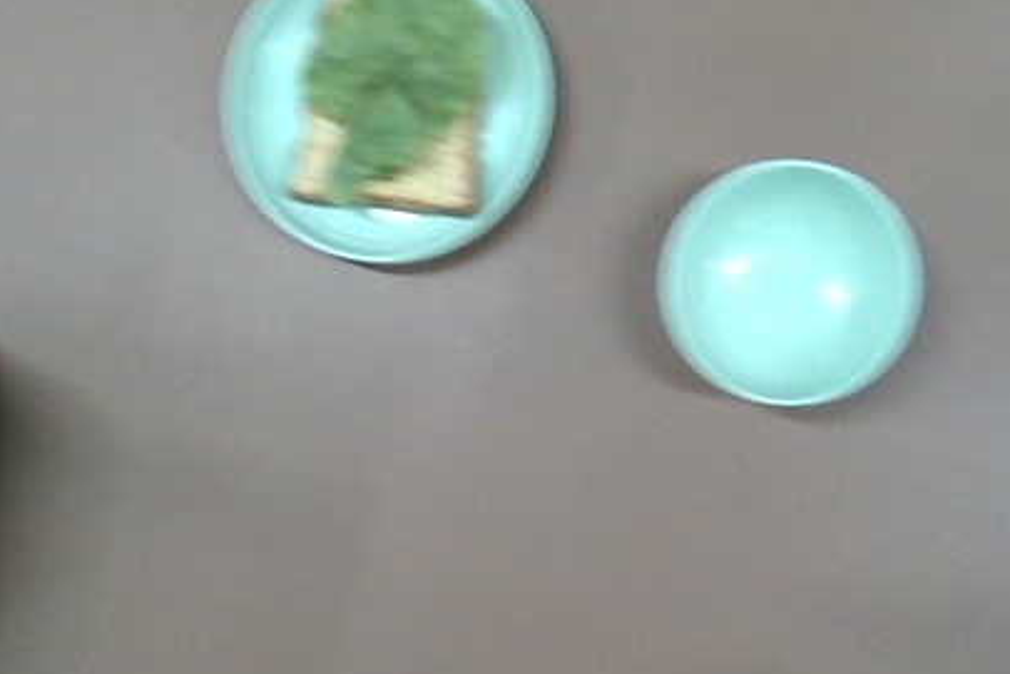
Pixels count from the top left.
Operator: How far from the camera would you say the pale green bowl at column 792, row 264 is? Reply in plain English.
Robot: The pale green bowl at column 792, row 264 appears at a camera distance of 57.1 centimetres.
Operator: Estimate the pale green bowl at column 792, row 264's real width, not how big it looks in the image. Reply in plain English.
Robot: The pale green bowl at column 792, row 264 has a width of 14.3 centimetres.
